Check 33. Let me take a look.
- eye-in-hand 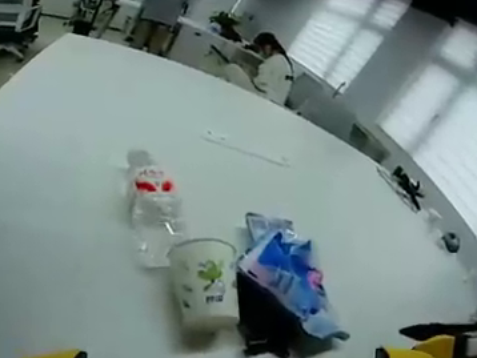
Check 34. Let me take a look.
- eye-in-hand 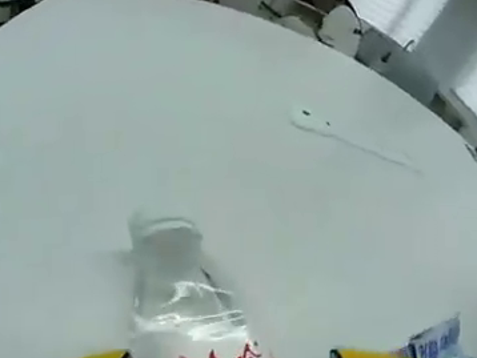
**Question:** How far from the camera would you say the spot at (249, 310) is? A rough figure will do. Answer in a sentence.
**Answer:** The distance between the lens and the spot at (249, 310) is 152 mm.

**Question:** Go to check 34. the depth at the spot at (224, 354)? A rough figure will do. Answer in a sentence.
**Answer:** The spot at (224, 354) appears at a camera distance of 77 mm.

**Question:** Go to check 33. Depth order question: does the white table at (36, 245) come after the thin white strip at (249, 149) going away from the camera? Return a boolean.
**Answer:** false

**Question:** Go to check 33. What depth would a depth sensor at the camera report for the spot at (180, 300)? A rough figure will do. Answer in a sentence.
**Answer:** The estimated depth of the spot at (180, 300) from the camera is 243 mm.

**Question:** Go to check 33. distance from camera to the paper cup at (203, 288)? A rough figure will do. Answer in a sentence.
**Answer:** The image puts the paper cup at (203, 288) at a depth of 241 mm.

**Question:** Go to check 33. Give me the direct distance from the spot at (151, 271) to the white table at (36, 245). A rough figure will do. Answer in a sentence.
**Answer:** The distance from the spot at (151, 271) to the white table at (36, 245) is 134 mm.

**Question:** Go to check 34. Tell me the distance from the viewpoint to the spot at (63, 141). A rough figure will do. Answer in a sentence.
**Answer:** Seen from the camera, the spot at (63, 141) lies at a depth of 187 mm.

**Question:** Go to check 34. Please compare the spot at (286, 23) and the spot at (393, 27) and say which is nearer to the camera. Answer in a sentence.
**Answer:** Between the spot at (286, 23) and the spot at (393, 27), the one closer to the camera is the spot at (286, 23).

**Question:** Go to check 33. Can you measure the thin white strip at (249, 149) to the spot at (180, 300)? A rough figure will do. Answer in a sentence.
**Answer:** The actual distance between the thin white strip at (249, 149) and the spot at (180, 300) is close to 500 mm.

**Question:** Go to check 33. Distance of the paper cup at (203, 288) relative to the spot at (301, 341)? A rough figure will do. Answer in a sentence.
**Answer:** The estimated distance from the paper cup at (203, 288) to the spot at (301, 341) is 176 mm.

